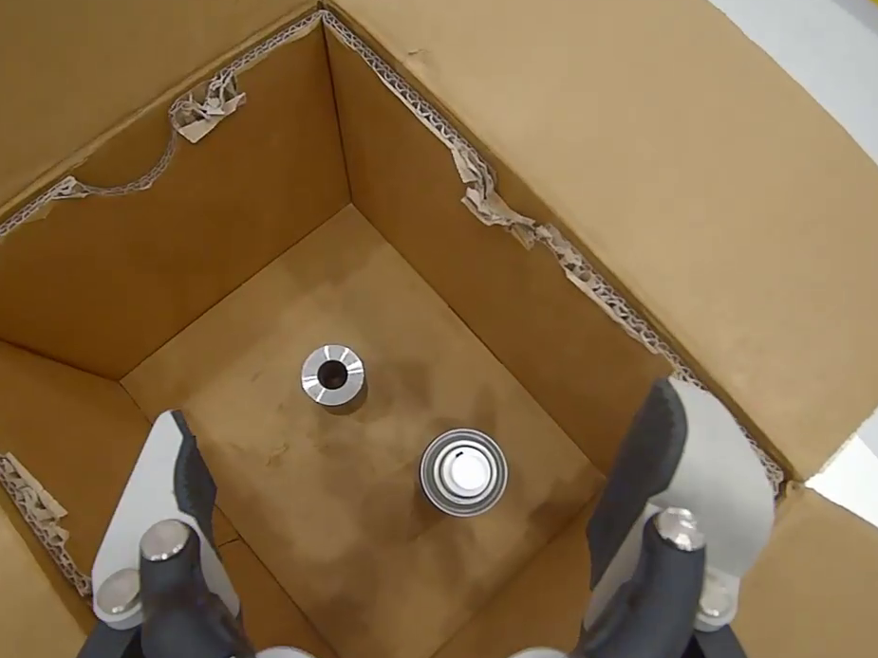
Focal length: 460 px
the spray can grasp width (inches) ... 1.7
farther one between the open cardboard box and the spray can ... spray can
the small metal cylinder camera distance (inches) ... 11.6
